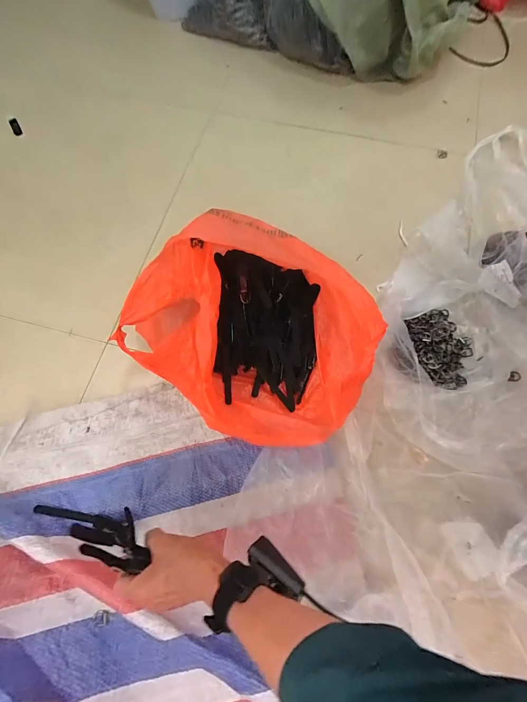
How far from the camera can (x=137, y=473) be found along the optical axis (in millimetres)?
453

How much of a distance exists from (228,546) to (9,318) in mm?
565

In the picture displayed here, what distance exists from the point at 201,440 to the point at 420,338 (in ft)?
1.32

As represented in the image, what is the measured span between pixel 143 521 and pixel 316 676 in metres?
0.31

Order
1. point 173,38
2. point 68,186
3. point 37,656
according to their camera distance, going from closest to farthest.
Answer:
point 37,656, point 68,186, point 173,38

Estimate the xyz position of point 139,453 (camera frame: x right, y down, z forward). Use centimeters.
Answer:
(-19.6, 16.1, 46.4)

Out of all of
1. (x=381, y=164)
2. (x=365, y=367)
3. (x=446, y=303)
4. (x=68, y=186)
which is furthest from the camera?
(x=68, y=186)

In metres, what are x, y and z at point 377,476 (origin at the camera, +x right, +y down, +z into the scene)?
(0.173, 0.190, 0.445)

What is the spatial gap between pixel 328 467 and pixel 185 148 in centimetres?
103.6

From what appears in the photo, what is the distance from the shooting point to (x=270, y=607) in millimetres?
251

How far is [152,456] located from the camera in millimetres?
462

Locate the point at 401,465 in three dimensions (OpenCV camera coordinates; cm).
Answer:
(21.1, 17.6, 45.2)

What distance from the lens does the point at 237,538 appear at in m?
0.42

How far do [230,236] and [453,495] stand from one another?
0.49m

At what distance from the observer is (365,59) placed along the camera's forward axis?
698mm

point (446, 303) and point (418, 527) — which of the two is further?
point (446, 303)

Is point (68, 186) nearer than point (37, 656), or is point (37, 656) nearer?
point (37, 656)

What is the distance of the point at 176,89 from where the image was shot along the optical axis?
0.80 m

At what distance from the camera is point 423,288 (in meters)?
0.52

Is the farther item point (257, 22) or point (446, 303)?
point (257, 22)

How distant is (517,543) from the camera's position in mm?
370

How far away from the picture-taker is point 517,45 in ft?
2.48

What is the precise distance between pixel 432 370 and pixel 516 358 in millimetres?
128
